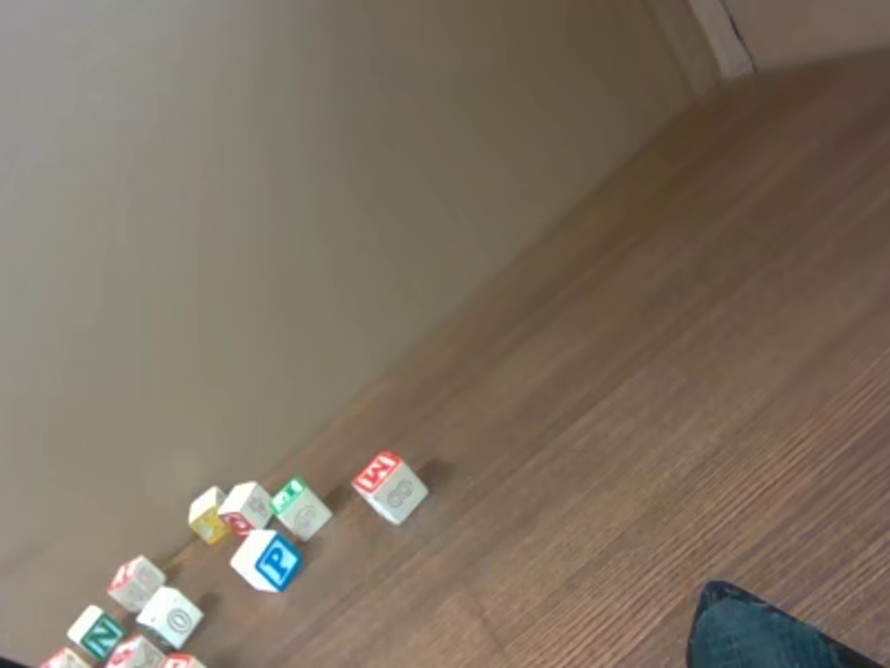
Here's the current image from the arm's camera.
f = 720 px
How wide must the gripper open to fit around the blue-lettered cube seen at (268, 560) (cm)? -> Just about 3.9 centimetres.
